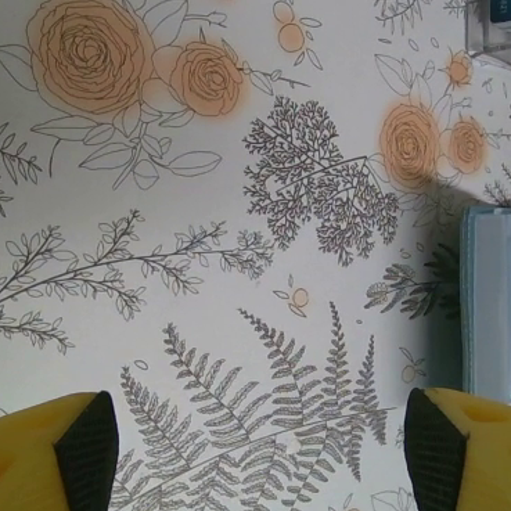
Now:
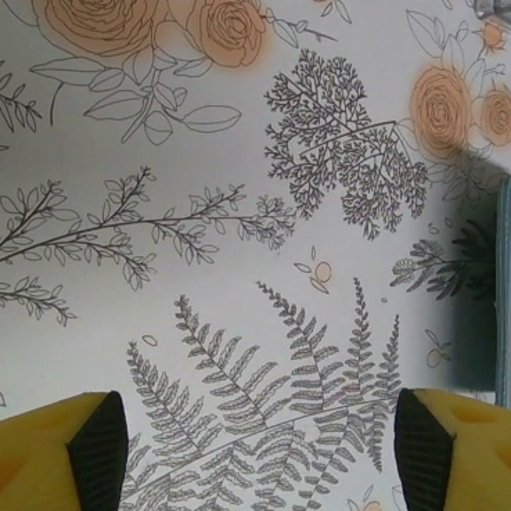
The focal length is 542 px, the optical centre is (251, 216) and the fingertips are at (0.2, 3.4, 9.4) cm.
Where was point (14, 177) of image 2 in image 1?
[18, 224]
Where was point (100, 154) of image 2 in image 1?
[94, 200]
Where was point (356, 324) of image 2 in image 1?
[333, 344]
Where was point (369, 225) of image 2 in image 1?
[343, 252]
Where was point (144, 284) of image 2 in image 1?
[135, 314]
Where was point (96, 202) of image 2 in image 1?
[91, 243]
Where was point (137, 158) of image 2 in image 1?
[127, 202]
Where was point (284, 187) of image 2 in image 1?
[262, 222]
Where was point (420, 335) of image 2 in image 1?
[395, 353]
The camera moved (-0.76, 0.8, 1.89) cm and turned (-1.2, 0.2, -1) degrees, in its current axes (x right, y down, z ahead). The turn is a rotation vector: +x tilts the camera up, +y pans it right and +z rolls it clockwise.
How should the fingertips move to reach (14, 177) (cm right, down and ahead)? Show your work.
Same point in image 1: (18, 224)
Lens distortion: small
Without the rotation = (18, 224) rotated by (1.2, -0.2, 1) degrees = (16, 209)
Disparity in y = 209 - 177 = 32 px
Pixels from centre = 209 - 216 = -7 px
Depth = (focal length × move down - pixels from centre × move ahead) / disparity = (542 × 0.8 - (-7) × 1.89) / 32 = (433.6 - (-13.23)) / 32 = 446.83 / 32 = 14.0 cm
Right of the camera = (x - centre x) × depth / focal length = (14 - 251) × 14.0 / 542 = -6.1 cm
Down from the camera = (y - centre y) × depth / focal length = (177 - 216) × 14.0 / 542 = -1.0 cm
From the fingertips = (right, down, depth) - fingertips = (-6.1, -1.0, 14.0) - (0.2, 3.4, 9.4) = (-6.3, -4.4, 4.6) cm
Between the fingers? no
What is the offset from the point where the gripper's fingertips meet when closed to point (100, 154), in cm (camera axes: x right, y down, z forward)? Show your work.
Same point in image 1: (94, 200)
Lens distortion: small
Without the rotation = (94, 200) rotated by (1.2, -0.2, 1) degrees = (92, 186)
Disparity in y = 186 - 154 = 32 px
Pixels from centre = 186 - 216 = -30 px
Depth = (focal length × move down - pixels from centre × move ahead) / disparity = (542 × 0.8 - (-30) × 1.89) / 32 = (433.6 - (-56.7)) / 32 = 490.3 / 32 = 15.3 cm
Right of the camera = (x - centre x) × depth / focal length = (100 - 251) × 15.3 / 542 = -4.3 cm
Down from the camera = (y - centre y) × depth / focal length = (154 - 216) × 15.3 / 542 = -1.8 cm
From the fingertips = (right, down, depth) - fingertips = (-4.3, -1.8, 15.3) - (0.2, 3.4, 9.4) = (-4.5, -5.2, 5.9) cm
Between the fingers? no
